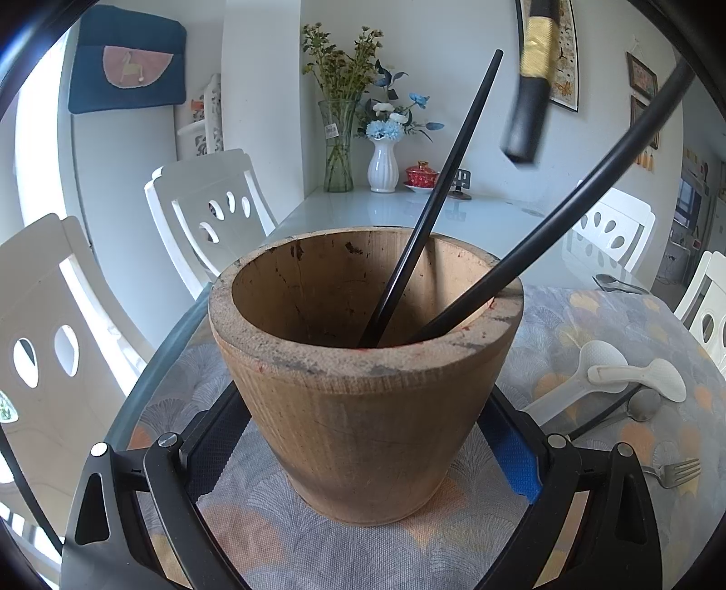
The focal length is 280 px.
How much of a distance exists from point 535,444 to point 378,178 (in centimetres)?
79.4

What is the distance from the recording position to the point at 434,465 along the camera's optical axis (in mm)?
74

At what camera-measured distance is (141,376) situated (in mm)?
175

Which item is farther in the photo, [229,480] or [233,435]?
[229,480]

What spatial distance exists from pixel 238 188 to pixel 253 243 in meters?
0.135

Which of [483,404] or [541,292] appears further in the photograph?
[541,292]

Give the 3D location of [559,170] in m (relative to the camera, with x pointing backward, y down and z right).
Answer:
(-0.744, -0.493, 0.736)

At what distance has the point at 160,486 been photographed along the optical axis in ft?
0.158

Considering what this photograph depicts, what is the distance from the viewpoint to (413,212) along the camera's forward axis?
2.006 feet

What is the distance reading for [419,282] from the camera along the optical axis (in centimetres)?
11.7

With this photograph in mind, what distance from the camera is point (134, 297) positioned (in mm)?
664

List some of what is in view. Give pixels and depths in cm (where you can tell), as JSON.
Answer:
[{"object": "metal spoon", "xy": [642, 404]}, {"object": "red lidded cup", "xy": [421, 174], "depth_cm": 74.7}, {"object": "brown wooden cup", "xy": [363, 377], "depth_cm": 4.4}, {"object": "fork", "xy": [676, 472]}]

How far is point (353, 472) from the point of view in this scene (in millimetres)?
65

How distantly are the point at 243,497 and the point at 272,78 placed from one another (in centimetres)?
82.2

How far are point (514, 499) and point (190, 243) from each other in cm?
50.1

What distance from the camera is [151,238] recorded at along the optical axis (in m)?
0.728

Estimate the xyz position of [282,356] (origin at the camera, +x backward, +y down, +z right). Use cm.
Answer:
(-4.9, 0.9, -1.4)

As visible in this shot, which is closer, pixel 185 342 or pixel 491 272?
pixel 491 272
